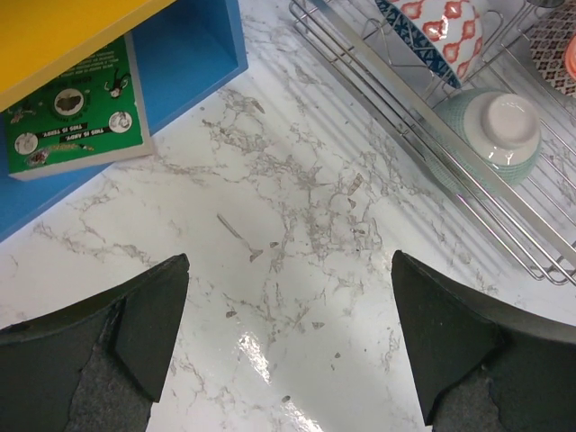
Pixel (255, 289) is more remote from the camera than pixel (492, 373) by 27 cm.
The 3D distance between pixel (130, 305) and pixel (513, 103) comes to 34 cm.
Along the camera's viewing axis, pixel (513, 103) is 30 cm out.
Measured from the camera, pixel (130, 305) is 10 cm away.
Between pixel (561, 166) and pixel (213, 389), the one that lies farther from the camera is pixel (561, 166).
Pixel (213, 389) lies at a distance from pixel (255, 289) of about 10 cm.
The distance between the lens and pixel (16, 154) is 34 cm.
Measured in 3D, the distance from pixel (561, 166) to pixel (16, 154) is 56 cm.
